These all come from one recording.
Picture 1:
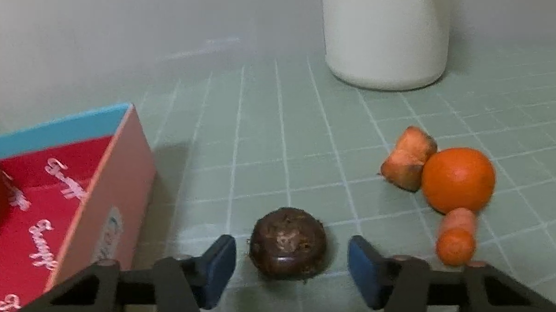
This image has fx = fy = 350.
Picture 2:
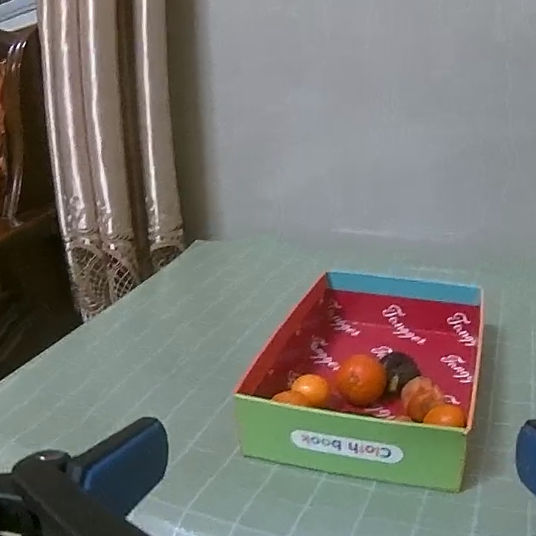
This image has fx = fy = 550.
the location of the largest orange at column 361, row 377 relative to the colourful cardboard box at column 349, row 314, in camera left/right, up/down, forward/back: 0.9 centimetres right, 4.5 centimetres down and 15.0 centimetres back
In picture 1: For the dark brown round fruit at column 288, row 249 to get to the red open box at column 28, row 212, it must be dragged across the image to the left.
